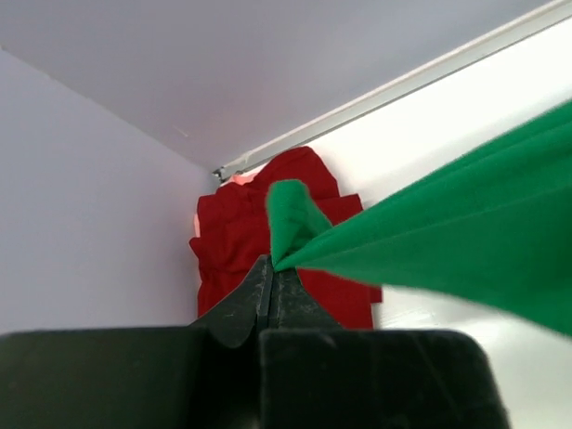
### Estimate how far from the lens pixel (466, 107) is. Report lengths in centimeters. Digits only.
48.6

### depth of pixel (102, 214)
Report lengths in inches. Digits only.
17.0

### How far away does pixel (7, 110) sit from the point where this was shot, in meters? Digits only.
0.375

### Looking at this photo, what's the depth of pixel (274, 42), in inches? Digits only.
18.0

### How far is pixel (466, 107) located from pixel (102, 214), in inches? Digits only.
19.2

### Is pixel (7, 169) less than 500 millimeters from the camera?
Yes.

